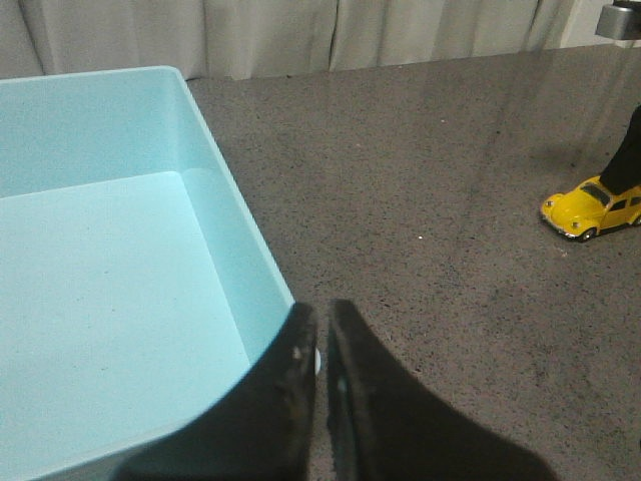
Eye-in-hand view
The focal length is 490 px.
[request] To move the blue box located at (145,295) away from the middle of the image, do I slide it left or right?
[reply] Left
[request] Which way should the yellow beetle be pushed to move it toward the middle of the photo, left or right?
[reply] Left
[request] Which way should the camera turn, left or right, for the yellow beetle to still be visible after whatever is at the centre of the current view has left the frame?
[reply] Right
